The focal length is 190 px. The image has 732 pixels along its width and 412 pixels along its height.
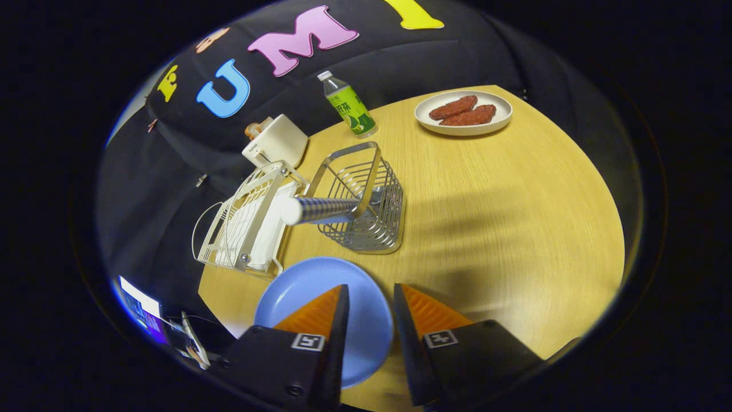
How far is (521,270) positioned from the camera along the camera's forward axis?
13.7 cm

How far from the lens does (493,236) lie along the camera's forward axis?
0.573 ft

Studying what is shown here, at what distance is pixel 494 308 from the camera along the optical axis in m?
0.130

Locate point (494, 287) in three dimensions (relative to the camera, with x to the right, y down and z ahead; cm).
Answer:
(12.3, 8.4, 14.4)

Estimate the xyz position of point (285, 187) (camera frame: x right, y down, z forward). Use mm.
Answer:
(-224, -78, 450)

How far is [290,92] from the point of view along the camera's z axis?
525 mm

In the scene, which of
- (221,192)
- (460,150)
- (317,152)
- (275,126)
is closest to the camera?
(460,150)

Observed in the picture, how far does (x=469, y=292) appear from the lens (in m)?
0.154

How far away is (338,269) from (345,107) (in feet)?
1.233

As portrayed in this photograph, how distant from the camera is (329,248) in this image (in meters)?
0.279

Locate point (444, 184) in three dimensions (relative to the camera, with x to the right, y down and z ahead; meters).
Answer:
(0.104, -0.048, 0.249)

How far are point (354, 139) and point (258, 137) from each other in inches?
10.93

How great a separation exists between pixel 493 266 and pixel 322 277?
0.681ft

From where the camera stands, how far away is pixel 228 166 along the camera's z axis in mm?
852

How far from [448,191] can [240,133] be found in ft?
3.151

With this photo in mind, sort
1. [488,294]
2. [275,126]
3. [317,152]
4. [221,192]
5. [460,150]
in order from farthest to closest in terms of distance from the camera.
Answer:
[221,192] > [317,152] > [275,126] > [460,150] > [488,294]

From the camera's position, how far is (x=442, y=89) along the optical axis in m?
0.503

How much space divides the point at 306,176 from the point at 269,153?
0.140 meters

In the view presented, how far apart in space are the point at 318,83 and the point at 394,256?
70.4 centimetres

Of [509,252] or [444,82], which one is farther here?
[444,82]

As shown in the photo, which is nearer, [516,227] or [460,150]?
[516,227]

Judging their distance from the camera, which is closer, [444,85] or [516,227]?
[516,227]

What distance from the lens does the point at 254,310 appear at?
0.858 feet
